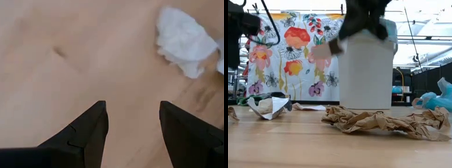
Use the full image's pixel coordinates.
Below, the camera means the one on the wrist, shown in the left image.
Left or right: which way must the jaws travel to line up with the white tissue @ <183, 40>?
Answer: Right
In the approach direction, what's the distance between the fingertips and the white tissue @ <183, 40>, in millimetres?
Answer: 105 millimetres
